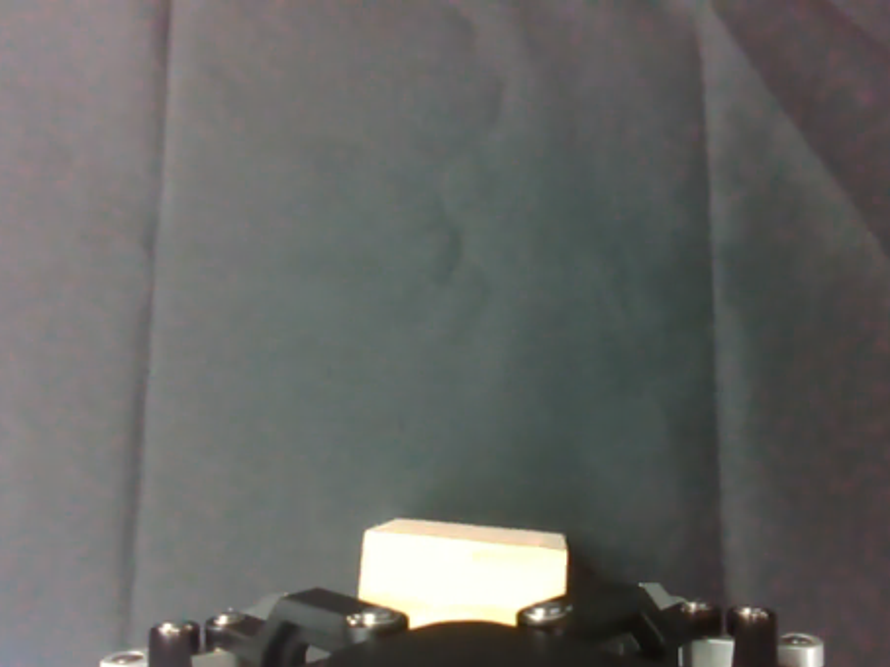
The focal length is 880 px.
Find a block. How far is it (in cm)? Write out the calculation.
Position in the image: (444, 569)
Edges: (362, 569), (565, 584)
Size in the image = √((565 - 362)² + (584 - 569)²) = 204 px
Actual size ≈ 6.1 cm
Depth = focal length × actual size / size in the image = 880 × 6.1 / 204 = 26.3 cm
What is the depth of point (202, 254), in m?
0.34
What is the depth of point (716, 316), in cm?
32.8
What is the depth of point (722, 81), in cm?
34.0
